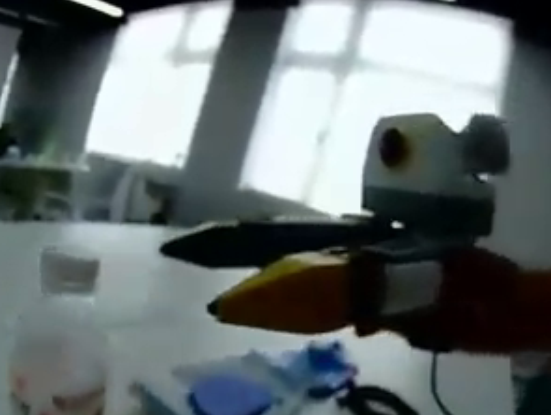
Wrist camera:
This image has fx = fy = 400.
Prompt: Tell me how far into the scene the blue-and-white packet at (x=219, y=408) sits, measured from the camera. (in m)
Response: 0.352

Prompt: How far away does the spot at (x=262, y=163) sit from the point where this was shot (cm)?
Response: 306.8

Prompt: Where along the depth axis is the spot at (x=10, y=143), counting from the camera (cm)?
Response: 280.0

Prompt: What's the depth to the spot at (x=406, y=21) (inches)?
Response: 103.5

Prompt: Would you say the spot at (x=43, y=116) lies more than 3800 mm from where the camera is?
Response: yes

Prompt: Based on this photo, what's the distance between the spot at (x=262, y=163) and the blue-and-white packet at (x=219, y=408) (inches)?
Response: 109.0

